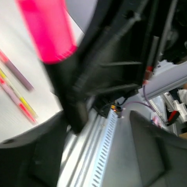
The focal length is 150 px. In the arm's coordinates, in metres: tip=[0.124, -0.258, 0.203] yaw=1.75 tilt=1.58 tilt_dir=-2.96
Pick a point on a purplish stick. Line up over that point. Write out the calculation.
Purplish stick: pixel (14, 71)
Going straight down, the gripper lands at: (13, 159)
Gap right in the image ≈ -0.065 m
Gap up in the image ≈ 0.164 m
Image right, in the arm's axes = (cos(yaw), sin(yaw)) = (cos(1.75), sin(1.75)) = (-0.178, 0.984)
Image up, in the arm's axes = (-sin(yaw), cos(yaw)) = (-0.984, -0.178)
Move = gap right * image right + gap up * image up = -0.065 * (-0.178, 0.984) + 0.164 * (-0.984, -0.178) = (-0.150, -0.093) m
Target = tip + move = (0.124, -0.258) + (-0.150, -0.093) = (-0.026, -0.351) m
Distance to move = sqrt((-0.150)^2 + (-0.093)^2) = 0.176 m
Lined up before moving (within 0.02 m)? 0.176 >= 0.02, so no
